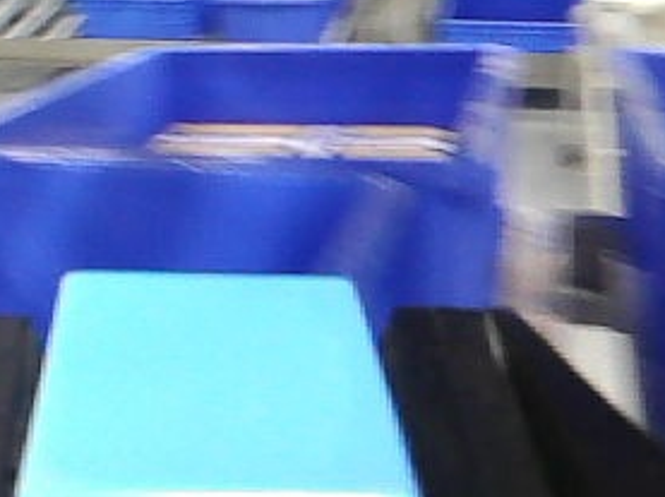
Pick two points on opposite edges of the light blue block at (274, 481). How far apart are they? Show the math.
True span ≈ 2.9 cm
Edges: (18, 481), (416, 481)
Span in pixels = 416 − 18 = 398 px
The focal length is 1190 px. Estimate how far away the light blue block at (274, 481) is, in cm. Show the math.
Distance = focal length × true span / span in pixels = 1190 × 2.9 / 398 = 8.7 cm
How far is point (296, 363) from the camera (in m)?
0.103
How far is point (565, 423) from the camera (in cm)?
9.7
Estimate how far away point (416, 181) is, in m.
0.627
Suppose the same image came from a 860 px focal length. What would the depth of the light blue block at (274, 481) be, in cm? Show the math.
Distance = focal length × true span / span in pixels = 860 × 2.9 / 398 = 6.3 cm
